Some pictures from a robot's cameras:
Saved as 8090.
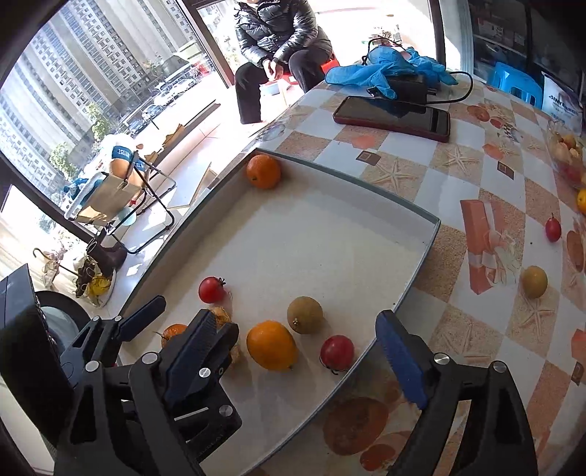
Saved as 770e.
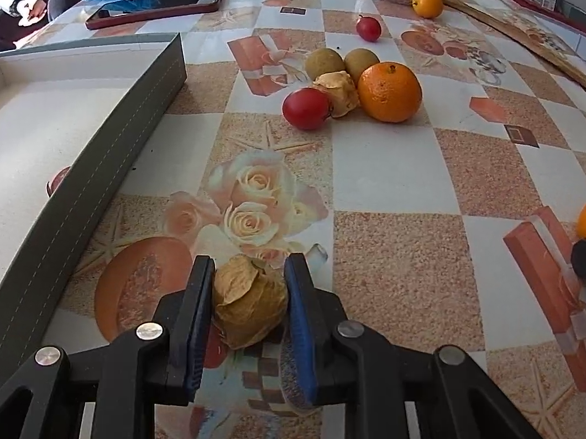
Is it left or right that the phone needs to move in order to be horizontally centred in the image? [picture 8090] left
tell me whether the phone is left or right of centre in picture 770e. left
